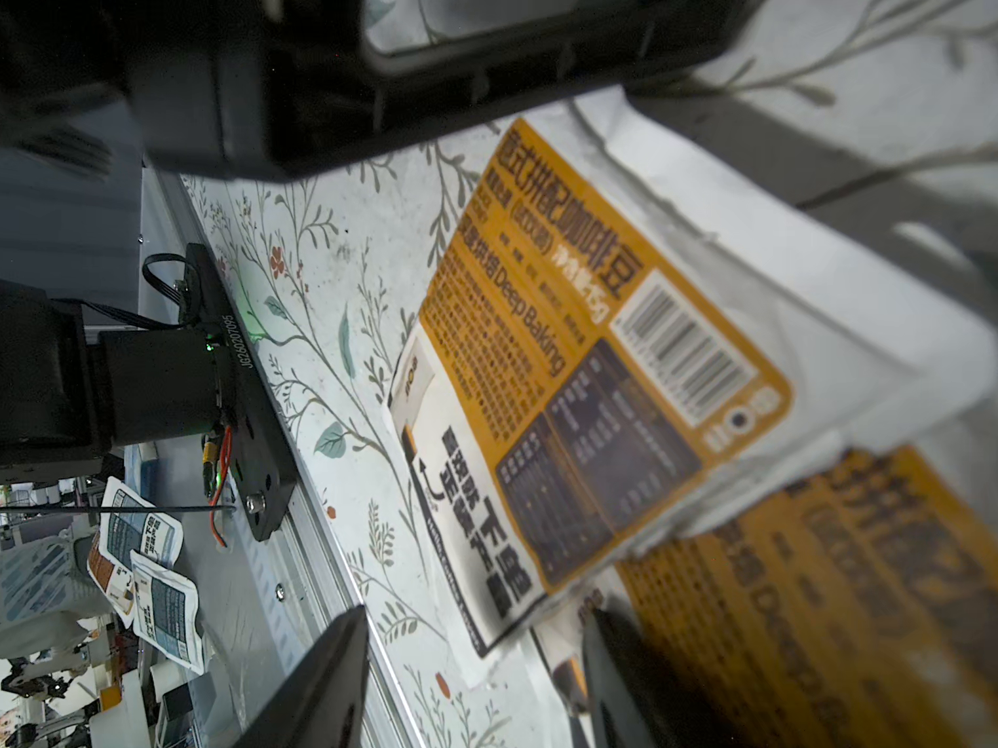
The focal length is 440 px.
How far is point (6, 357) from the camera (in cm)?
19.9
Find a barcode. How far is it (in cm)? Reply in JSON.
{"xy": [691, 361], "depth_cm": 7.3}
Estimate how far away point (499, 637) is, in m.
0.12
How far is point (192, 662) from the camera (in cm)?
45.5
